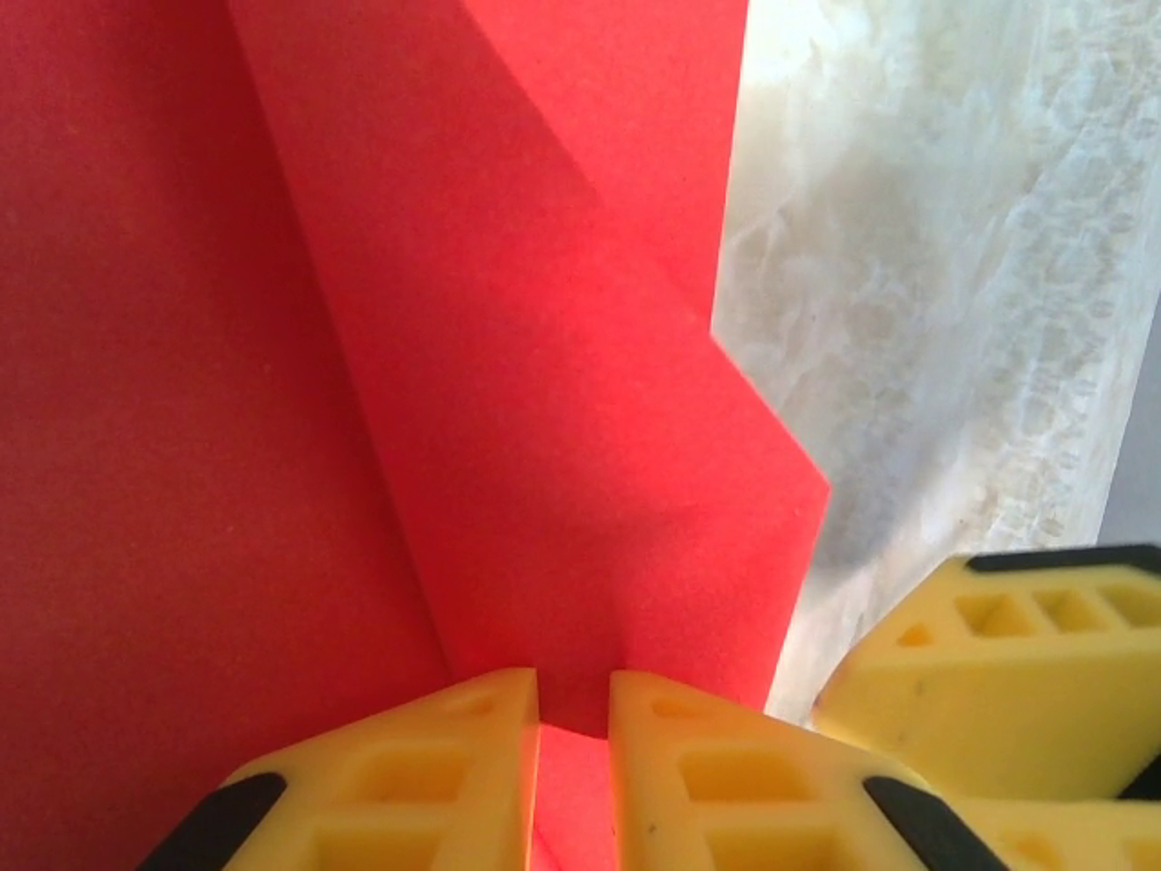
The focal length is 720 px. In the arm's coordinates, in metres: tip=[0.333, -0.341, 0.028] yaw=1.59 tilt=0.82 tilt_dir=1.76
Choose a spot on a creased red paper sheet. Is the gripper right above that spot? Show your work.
Creased red paper sheet: at (606, 503)
Spot straight below the gripper: (571, 699)
Offset right in the image ≈ 0.006 m
Offset up in the image ≈ 0.026 m
Image right, in the arm's axes = (cos(yaw), sin(yaw)) = (cos(1.59), sin(1.59)) = (-0.019, 1.000)
Image up, in the arm's axes = (-sin(yaw), cos(yaw)) = (-1.000, -0.019)
Move = offset right × image right + offset up × image up = 0.006 × (-0.019, 1.000) + 0.026 × (-1.000, -0.019) = (-0.026, 0.006) m
Target = tip + move = (0.333, -0.341) + (-0.026, 0.006) = (0.307, -0.335) m
Distance to move = √((-0.026)² + 0.006²) = 0.027 m
Lined up (within 0.02 m)? 0.027 ≥ 0.02, so no
